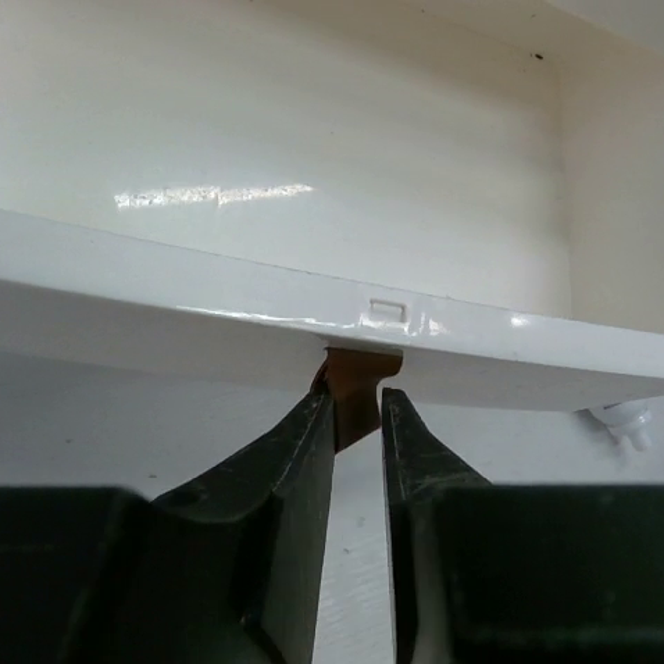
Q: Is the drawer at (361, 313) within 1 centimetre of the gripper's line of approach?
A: no
